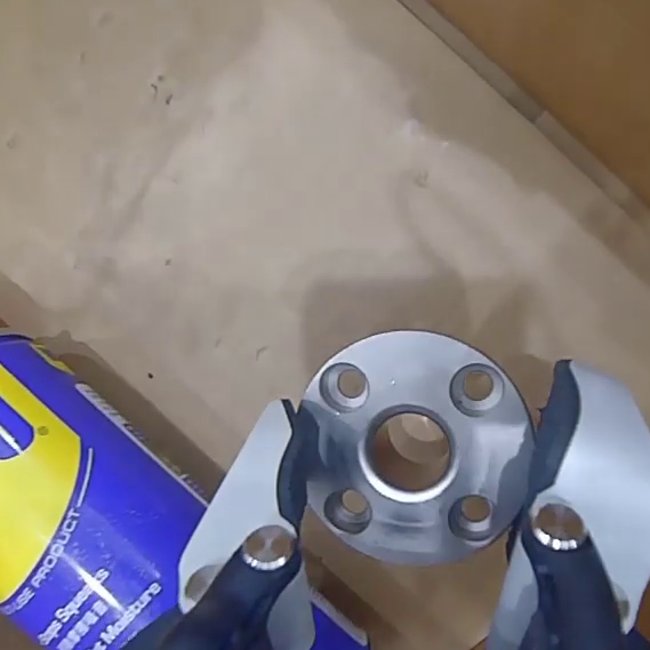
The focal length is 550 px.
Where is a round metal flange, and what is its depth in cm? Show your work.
Position in the image: (418, 476)
Edge pixels: (413, 330), (425, 565)
Size in the image = √((425 - 413)² + (565 - 330)²) = 235 px
Real size ≈ 5.2 cm
Distance = focal length × real size / size in the image = 550 × 5.2 / 235 = 12.2 cm
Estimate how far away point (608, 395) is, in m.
0.097
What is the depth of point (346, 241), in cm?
16.8
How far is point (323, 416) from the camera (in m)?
0.120
